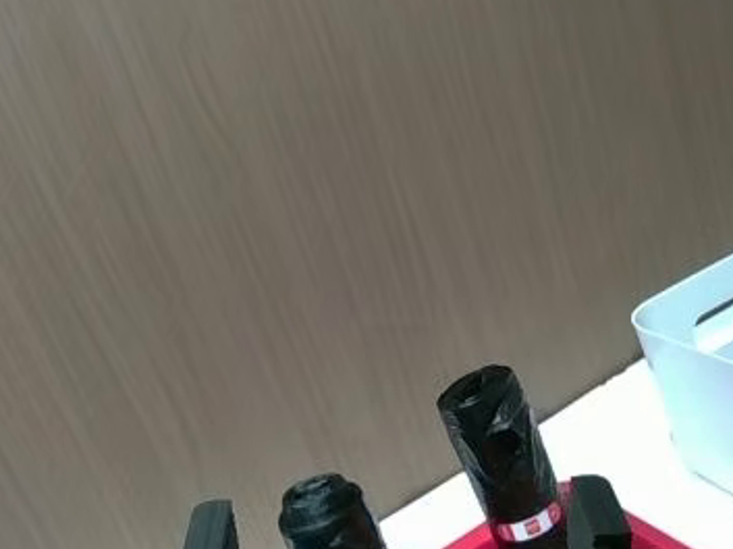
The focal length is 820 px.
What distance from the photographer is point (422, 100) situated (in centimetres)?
58.4

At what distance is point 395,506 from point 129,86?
0.360 metres

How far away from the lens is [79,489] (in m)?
0.521

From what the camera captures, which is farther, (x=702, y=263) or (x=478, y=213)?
(x=702, y=263)

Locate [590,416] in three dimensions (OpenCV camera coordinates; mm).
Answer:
(180, 114, 659)

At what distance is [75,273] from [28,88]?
113mm

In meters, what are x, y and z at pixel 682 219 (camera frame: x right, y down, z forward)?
(0.275, -0.048, 0.709)

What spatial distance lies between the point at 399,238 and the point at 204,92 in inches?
6.81

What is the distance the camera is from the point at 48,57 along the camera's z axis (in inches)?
18.69

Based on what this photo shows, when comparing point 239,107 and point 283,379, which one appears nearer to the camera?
point 239,107

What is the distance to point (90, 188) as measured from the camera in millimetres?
496

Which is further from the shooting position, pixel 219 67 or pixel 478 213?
pixel 478 213

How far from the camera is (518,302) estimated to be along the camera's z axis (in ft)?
2.125

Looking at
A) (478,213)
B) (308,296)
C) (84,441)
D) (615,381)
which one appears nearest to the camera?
(84,441)

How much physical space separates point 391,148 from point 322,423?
201 millimetres

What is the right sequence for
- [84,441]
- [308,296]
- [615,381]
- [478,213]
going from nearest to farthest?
[84,441]
[308,296]
[478,213]
[615,381]

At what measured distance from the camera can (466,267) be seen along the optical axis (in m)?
0.622

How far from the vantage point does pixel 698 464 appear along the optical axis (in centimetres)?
53.5

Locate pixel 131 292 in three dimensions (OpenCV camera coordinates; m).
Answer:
(-0.148, 0.011, 0.517)

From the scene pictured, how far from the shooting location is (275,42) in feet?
1.742

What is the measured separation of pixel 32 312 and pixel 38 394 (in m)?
0.051

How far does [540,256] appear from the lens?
65.1 centimetres

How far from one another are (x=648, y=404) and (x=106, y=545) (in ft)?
1.357
